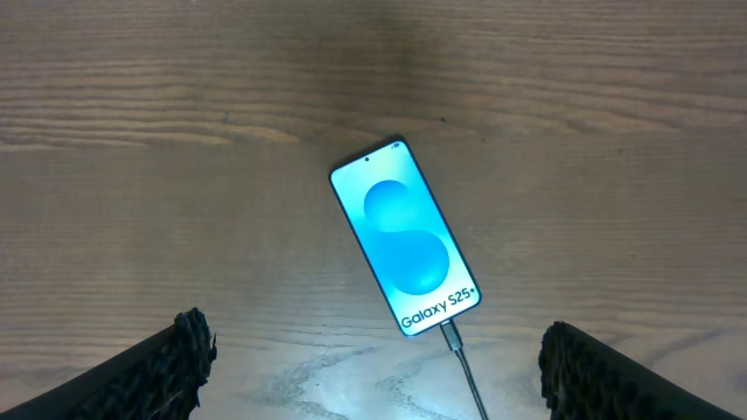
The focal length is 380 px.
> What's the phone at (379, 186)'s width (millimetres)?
73 millimeters
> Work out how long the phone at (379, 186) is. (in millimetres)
159 millimeters
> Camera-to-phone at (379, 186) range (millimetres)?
326 millimeters
